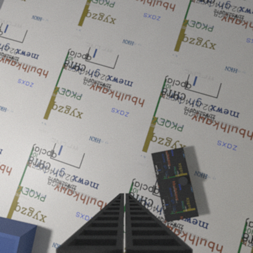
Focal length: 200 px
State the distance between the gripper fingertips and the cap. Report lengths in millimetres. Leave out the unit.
250
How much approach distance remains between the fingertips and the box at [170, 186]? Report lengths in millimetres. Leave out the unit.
239
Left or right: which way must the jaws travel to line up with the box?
right
